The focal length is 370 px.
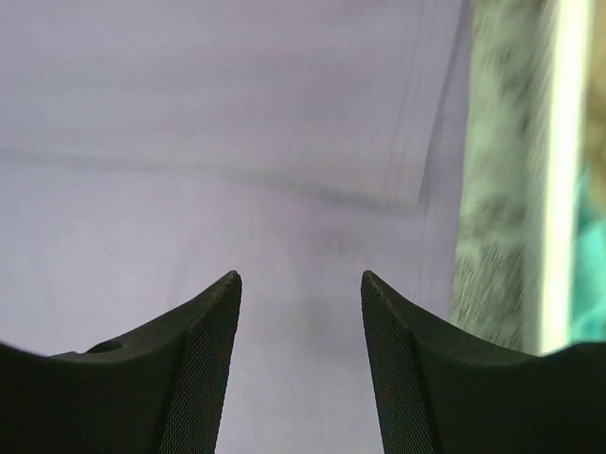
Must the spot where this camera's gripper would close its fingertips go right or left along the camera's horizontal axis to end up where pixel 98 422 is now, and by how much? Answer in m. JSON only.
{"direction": "left", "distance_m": 0.028}

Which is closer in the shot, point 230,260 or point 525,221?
point 525,221

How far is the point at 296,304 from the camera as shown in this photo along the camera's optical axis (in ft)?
0.81

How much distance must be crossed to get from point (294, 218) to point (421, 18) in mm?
134

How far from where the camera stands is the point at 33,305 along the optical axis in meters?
0.28

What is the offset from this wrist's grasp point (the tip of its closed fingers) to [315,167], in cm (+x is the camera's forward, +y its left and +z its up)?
(7.9, -0.9, 5.8)

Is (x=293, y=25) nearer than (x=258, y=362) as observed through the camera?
Yes

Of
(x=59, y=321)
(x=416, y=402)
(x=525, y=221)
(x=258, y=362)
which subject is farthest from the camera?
(x=59, y=321)

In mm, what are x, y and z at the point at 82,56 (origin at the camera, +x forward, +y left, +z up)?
(241, 145, 115)

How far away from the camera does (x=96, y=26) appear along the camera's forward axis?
23.6 centimetres

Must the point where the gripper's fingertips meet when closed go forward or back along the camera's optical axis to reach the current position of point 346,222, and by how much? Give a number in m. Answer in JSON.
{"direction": "forward", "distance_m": 0.082}

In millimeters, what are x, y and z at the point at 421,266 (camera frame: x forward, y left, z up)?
(228, -73, -21)

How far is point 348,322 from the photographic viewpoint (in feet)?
0.80

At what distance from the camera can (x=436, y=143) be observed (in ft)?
0.70

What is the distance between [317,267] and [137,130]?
0.15m

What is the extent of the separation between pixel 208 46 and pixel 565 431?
0.25m

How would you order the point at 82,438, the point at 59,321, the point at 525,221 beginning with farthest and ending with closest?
the point at 59,321 → the point at 525,221 → the point at 82,438

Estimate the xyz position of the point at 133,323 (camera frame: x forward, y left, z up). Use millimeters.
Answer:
(272, 125, -68)

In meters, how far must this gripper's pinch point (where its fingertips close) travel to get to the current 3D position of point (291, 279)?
0.10

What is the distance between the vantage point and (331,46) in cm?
21.4

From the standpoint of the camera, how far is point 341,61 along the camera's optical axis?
21.4 centimetres

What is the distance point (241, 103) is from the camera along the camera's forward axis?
0.23 metres

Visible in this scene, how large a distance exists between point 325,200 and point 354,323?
0.270ft

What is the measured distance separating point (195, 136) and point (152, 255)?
0.09 meters

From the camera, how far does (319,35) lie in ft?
0.70

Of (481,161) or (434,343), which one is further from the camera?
(481,161)

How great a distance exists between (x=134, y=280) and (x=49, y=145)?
111 mm
